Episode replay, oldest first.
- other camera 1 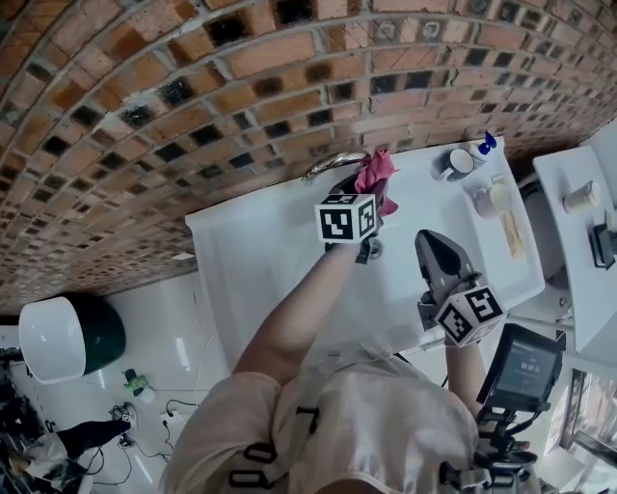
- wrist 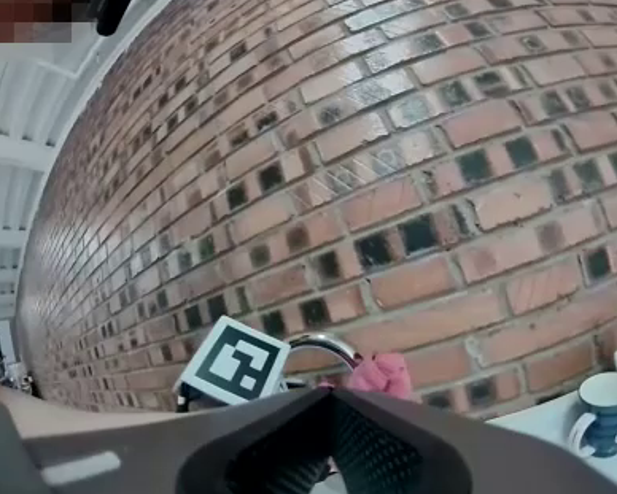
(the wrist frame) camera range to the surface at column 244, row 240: 43.0 cm
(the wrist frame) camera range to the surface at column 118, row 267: 63.4 cm
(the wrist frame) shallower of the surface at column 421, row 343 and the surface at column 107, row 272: the surface at column 421, row 343
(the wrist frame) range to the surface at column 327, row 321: 35.4 cm
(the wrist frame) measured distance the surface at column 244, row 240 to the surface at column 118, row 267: 50.7 cm
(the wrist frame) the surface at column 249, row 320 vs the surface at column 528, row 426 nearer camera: the surface at column 528, row 426
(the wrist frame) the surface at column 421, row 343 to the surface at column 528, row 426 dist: 20.4 cm
